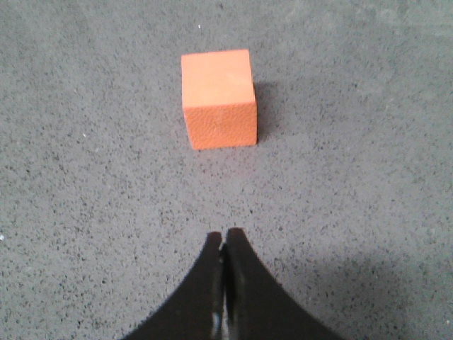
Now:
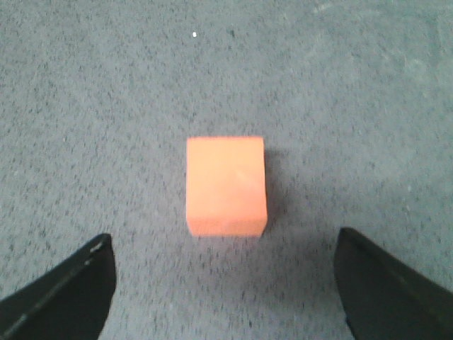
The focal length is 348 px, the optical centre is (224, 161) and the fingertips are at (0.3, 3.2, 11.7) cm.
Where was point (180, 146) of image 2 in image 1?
[178, 87]
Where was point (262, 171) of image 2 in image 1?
[249, 70]
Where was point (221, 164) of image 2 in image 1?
[212, 69]
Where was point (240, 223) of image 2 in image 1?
[232, 111]
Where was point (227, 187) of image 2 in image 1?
[218, 83]
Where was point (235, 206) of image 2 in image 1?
[226, 95]
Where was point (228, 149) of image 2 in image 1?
[218, 59]
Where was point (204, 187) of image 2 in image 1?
[198, 85]
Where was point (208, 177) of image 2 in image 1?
[201, 78]
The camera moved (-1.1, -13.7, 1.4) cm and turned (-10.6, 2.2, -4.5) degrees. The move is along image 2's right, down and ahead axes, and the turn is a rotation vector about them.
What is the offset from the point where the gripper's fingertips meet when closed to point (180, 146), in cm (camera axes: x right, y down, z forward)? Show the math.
In image 1: (178, 87)
Lens distortion: small
Corrected for the turn = (178, 87) rotated by (10.6, -2.2, 4.5) degrees = (170, 11)
Disparity in y = 11 - 146 = -135 px
Pixels from centre = 11 - 161 = -150 px
Depth = (focal length * move down - pixels from centre * move ahead) / disparity = (348 * (-13.7) - (-150) * 1.4) / (-135) = (-4767.6 - (-210)) / (-135) = -4557.6 / (-135) = 33.8 cm
Right of the camera = (x - centre x) * depth / focal length = (180 - 224) * 33.8 / 348 = -4.3 cm
Down from the camera = (y - centre y) * depth / focal length = (146 - 161) * 33.8 / 348 = -1.5 cm
Offset = (right, down, depth) - fingertips = (-4.3, -1.5, 33.8) - (0.3, 3.2, 11.7) = (-4.6, -4.7, 22.1) cm
Between the fingers? no
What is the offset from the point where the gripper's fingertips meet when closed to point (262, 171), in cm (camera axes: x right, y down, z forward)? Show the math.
In image 1: (249, 70)
Lens distortion: small
Corrected for the turn = (249, 70) rotated by (10.6, -2.2, 4.5) degrees = (247, -1)
Disparity in y = -1 - 171 = -172 px
Pixels from centre = -1 - 161 = -162 px
Depth = (focal length * move down - pixels from centre * move ahead) / disparity = (348 * (-13.7) - (-162) * 1.4) / (-172) = (-4767.6 - (-226.8)) / (-172) = -4540.8 / (-172) = 26.4 cm
Right of the camera = (x - centre x) * depth / focal length = (262 - 224) * 26.4 / 348 = 2.9 cm
Down from the camera = (y - centre y) * depth / focal length = (171 - 161) * 26.4 / 348 = 0.8 cm
Offset = (right, down, depth) - fingertips = (2.9, 0.8, 26.4) - (0.3, 3.2, 11.7) = (2.6, -2.4, 14.7) cm
Between the fingers? no
